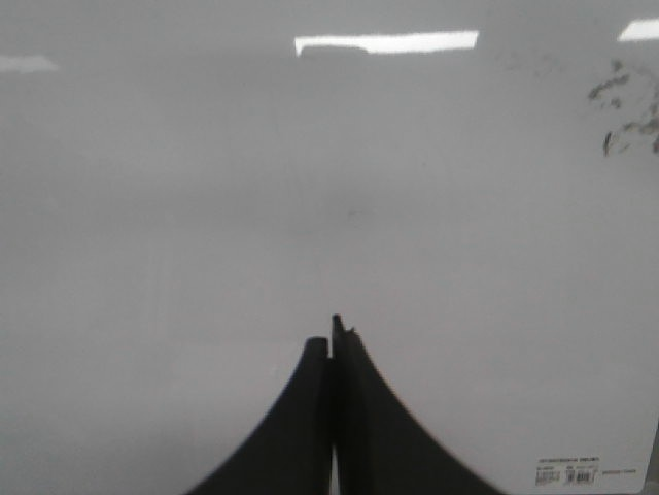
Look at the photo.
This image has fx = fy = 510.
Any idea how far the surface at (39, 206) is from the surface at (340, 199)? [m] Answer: ~0.195 m
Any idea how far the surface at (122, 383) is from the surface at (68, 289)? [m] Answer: ~0.081 m
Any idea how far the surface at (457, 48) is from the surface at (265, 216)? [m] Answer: ~0.155 m
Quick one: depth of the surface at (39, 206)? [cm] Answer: Roughly 33.3 cm from the viewpoint.
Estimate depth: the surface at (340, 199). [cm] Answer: Maybe 32.8 cm.
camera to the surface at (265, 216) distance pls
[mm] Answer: It's about 333 mm away.
